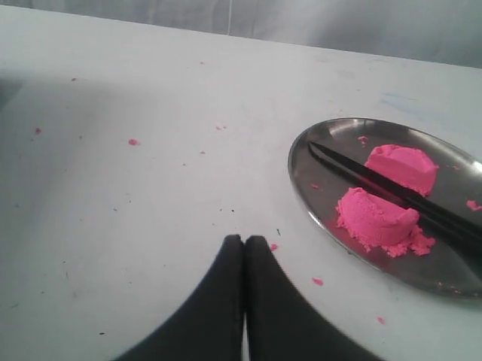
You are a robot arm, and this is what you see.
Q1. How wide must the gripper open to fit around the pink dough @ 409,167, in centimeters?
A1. 4.3

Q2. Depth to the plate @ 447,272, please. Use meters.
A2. 0.336

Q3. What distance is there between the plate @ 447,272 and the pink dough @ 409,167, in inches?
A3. 4.5

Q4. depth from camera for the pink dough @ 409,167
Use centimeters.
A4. 39.9

